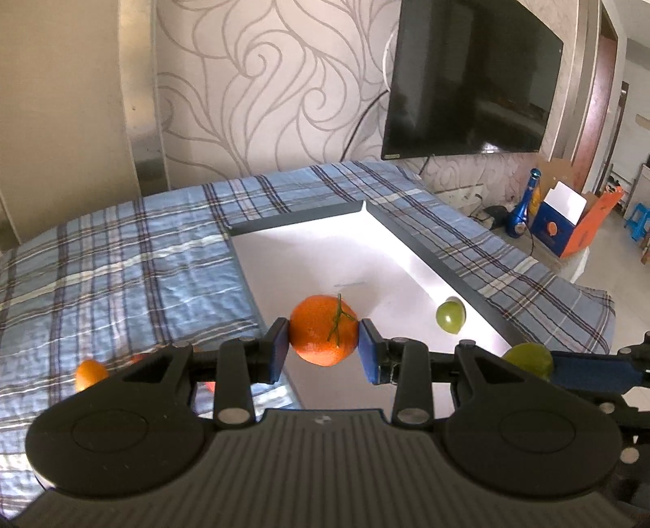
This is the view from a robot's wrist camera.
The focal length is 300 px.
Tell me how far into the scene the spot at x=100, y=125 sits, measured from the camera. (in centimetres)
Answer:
Looks like 35.1 centimetres.
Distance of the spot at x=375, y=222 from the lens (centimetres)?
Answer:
It's about 35.6 centimetres away.
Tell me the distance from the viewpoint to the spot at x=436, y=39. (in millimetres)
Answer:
Around 506 millimetres.
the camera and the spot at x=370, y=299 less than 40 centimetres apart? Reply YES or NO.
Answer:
YES
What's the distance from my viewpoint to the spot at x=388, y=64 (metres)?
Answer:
It's roughly 0.592 metres from the lens.
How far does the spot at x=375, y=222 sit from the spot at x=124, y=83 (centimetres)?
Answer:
42.7 centimetres or so.
